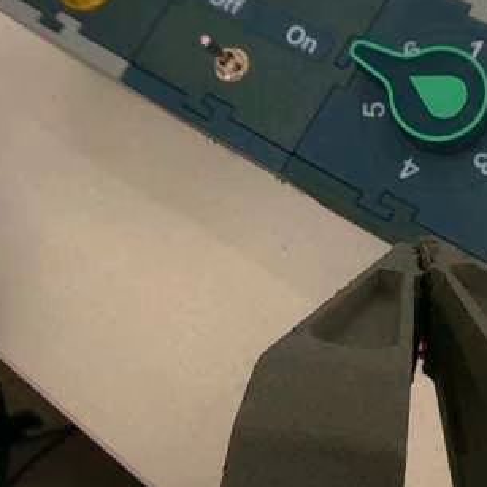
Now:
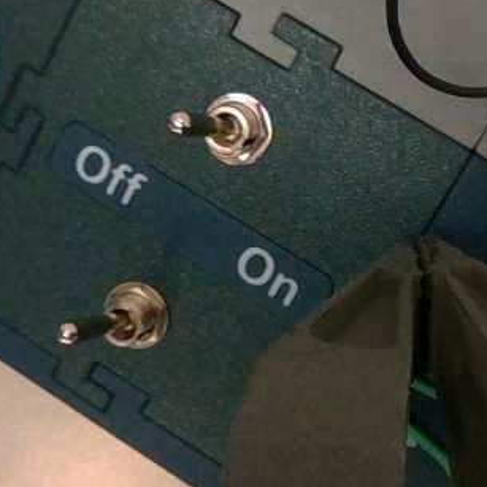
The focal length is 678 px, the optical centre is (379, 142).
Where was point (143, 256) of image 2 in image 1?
[239, 35]
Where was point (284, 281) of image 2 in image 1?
[309, 41]
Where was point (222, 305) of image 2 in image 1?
[277, 56]
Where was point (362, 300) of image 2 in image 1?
on the gripper
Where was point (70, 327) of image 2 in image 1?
[207, 38]
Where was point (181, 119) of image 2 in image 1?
out of view
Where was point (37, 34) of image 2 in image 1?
out of view
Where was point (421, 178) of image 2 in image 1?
out of view
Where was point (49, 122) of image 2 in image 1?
out of view
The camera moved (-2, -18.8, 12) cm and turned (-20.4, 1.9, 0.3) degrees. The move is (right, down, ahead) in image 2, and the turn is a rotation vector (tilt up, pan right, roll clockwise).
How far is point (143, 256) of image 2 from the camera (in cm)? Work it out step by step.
Same point in image 1: (239, 35)
Lens distortion: small
Without the rotation = (239, 35) rotated by (20.4, -1.9, -0.3) degrees = (193, -241)
Parallax in y = -241 - 256 = -497 px
Pixels from centre = -241 - 142 = -383 px
Depth = (focal length * move down - pixels from centre * move ahead) / parallax = (678 * (-18.8) - (-383) * 12) / (-497) = (-12746.4 - (-4596)) / (-497) = -8150.4 / (-497) = 16.4 cm
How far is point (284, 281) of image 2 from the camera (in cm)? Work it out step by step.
Same point in image 1: (309, 41)
Lens distortion: small
Without the rotation = (309, 41) rotated by (20.4, -1.9, -0.3) degrees = (274, -232)
Parallax in y = -232 - 281 = -513 px
Pixels from centre = -232 - 142 = -374 px
Depth = (focal length * move down - pixels from centre * move ahead) / parallax = (678 * (-18.8) - (-374) * 12) / (-513) = (-12746.4 - (-4488)) / (-513) = -8258.4 / (-513) = 16.1 cm
